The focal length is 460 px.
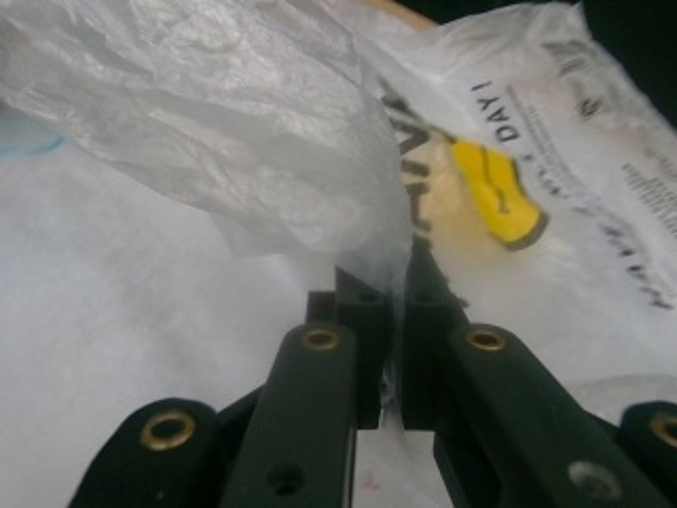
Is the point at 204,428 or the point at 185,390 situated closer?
the point at 204,428

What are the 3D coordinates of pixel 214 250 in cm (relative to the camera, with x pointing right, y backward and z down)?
(-6.2, -22.9, -0.2)

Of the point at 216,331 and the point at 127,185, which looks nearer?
the point at 216,331

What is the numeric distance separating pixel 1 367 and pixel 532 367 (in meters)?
0.19

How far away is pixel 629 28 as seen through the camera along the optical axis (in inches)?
59.75

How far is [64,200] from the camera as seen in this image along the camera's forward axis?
9.39 inches

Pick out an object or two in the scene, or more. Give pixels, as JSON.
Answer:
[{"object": "film", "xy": [210, 104]}]

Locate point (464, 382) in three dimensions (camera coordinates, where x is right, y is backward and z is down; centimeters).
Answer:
(1.8, -6.6, 1.8)

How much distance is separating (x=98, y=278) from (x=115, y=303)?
18 mm

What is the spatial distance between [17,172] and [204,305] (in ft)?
0.45

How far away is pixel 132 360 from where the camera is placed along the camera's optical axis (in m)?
0.18

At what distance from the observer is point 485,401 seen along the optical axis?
6.0 cm

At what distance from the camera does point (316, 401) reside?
0.06 m

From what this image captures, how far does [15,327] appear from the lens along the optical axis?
185 mm

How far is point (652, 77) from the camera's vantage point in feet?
4.82

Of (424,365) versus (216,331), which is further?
(216,331)

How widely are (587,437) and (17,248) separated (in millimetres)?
240

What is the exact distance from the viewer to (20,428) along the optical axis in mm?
159
